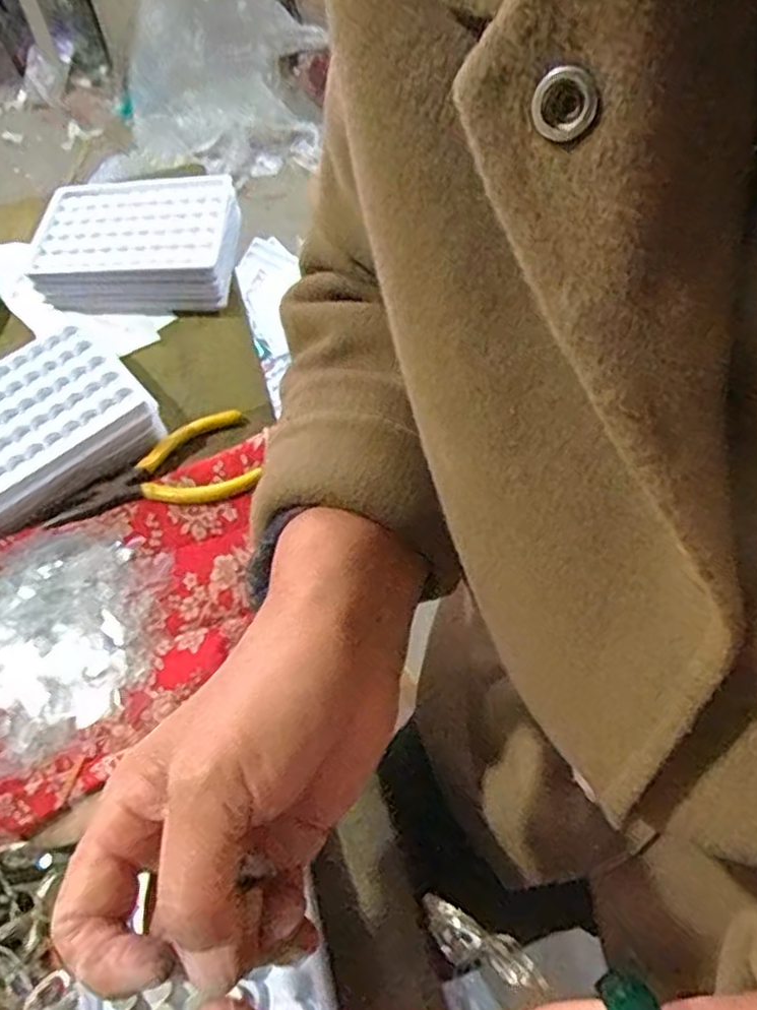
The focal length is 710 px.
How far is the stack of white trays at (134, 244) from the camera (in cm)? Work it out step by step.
Edge pixels: (31, 244), (238, 244)
True size: about 14.5 cm
Size in the image = 238 - 31 = 207 px
Distance from the camera = focal length * true size / size in the image = 710 * 14.5 / 207 = 49.7 cm
